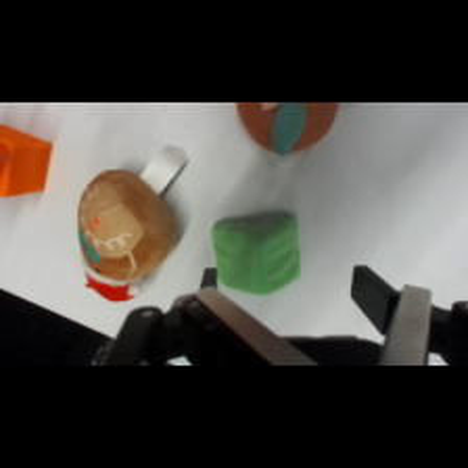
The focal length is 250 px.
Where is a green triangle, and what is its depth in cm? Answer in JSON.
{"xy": [255, 251], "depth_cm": 25.4}
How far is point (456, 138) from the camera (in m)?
0.266
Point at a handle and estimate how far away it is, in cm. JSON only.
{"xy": [166, 170], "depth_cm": 25.3}
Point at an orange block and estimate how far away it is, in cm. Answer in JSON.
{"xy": [24, 159], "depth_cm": 24.5}
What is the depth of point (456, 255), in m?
0.305
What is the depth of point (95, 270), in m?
0.245
